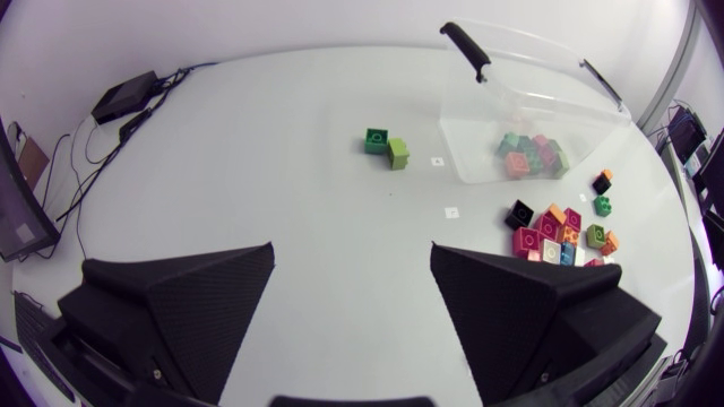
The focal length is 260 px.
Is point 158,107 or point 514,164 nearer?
point 514,164

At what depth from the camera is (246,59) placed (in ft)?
1.864

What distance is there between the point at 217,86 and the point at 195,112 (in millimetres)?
91

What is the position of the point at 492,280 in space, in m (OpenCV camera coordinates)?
(0.041, 0.028, 0.062)

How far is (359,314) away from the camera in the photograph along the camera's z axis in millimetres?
250

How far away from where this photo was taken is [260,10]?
1.563 feet

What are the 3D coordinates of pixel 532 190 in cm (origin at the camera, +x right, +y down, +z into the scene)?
(28.4, 1.0, 33.0)

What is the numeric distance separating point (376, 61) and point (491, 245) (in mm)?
444

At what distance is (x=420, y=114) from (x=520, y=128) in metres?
0.212

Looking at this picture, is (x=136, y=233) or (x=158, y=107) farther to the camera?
(x=158, y=107)

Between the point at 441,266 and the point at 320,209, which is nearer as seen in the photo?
the point at 441,266

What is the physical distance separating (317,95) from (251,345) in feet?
1.364

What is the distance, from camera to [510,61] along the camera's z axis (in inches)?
12.52

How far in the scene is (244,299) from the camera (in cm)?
7.8

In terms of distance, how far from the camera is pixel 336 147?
1.252 ft

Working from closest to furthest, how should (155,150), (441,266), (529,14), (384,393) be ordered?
(441,266) → (384,393) → (155,150) → (529,14)

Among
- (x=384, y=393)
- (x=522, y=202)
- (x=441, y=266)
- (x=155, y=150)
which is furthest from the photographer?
(x=155, y=150)

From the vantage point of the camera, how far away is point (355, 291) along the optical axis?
26.5 cm

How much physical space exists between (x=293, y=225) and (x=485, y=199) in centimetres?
26.2

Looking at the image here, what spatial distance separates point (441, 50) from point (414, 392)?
0.701 metres

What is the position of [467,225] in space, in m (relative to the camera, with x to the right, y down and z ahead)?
(0.150, 0.053, 0.305)

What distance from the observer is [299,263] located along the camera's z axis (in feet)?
0.930

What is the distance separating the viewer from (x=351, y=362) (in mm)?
220
